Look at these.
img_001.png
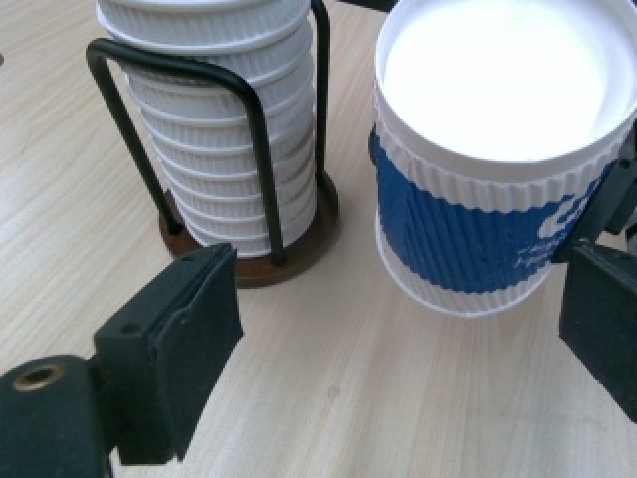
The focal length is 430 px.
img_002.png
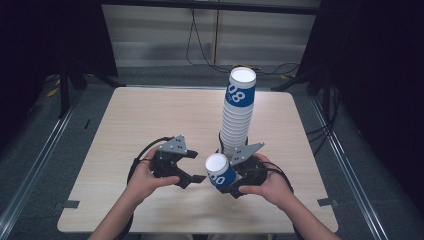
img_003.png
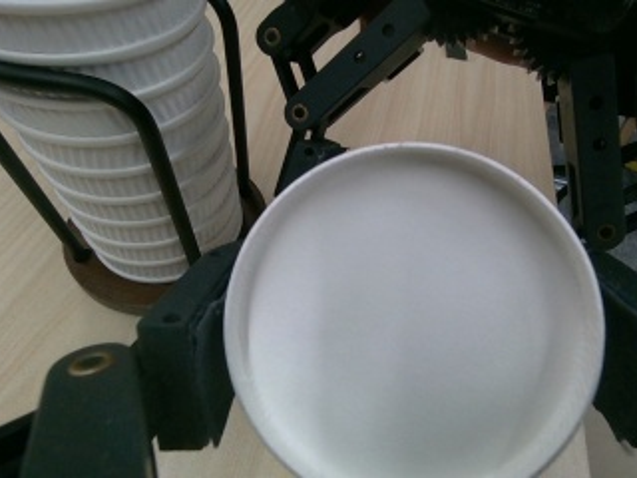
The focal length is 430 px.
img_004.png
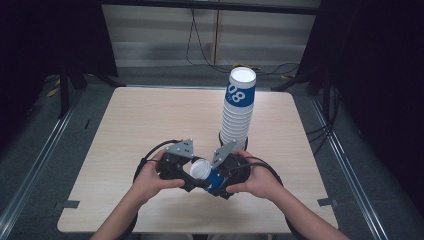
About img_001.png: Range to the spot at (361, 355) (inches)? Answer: 8.7
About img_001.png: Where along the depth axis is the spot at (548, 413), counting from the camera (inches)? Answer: 8.0
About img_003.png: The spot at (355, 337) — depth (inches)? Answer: 3.0
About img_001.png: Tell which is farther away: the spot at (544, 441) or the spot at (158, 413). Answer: spot at (544, 441)
